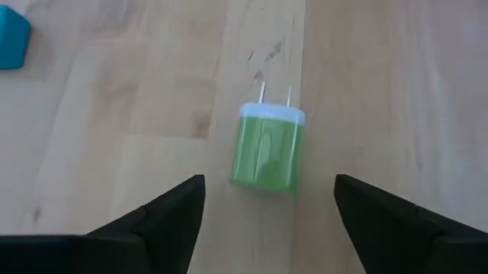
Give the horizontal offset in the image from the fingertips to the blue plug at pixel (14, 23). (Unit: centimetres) Estimate: 15.3 cm to the left.
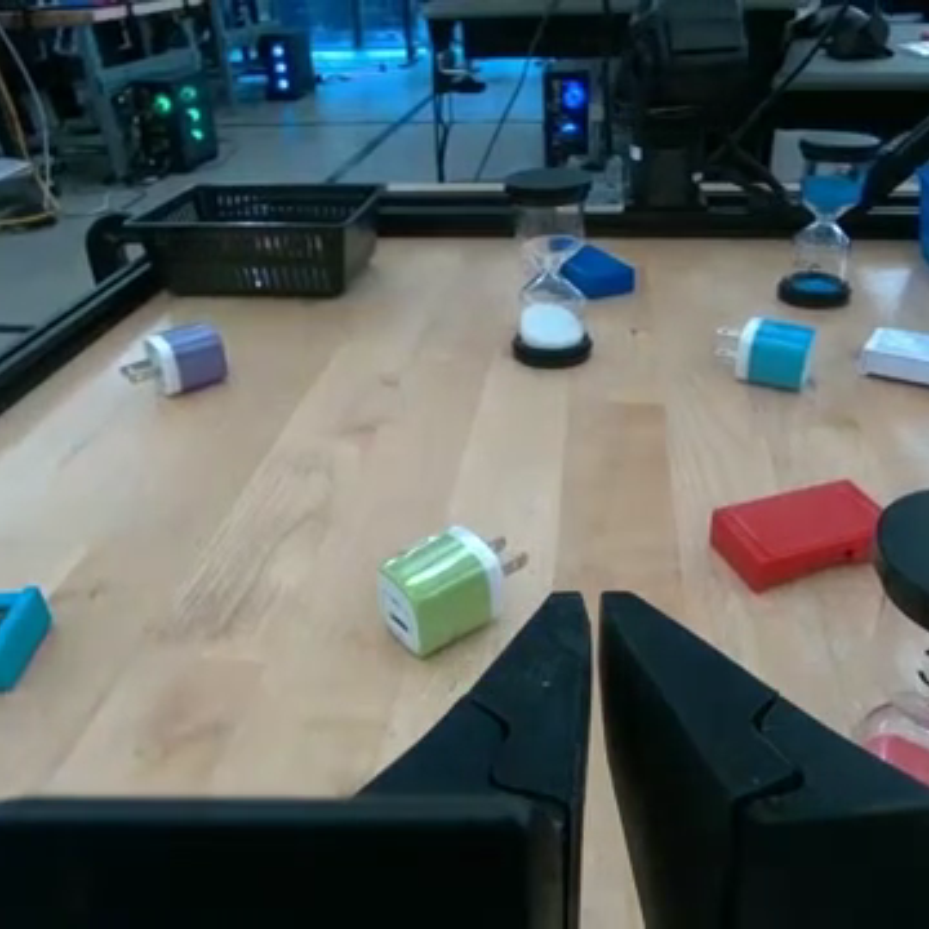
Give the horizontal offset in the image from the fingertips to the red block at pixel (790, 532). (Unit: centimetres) Estimate: 9.3 cm to the right.
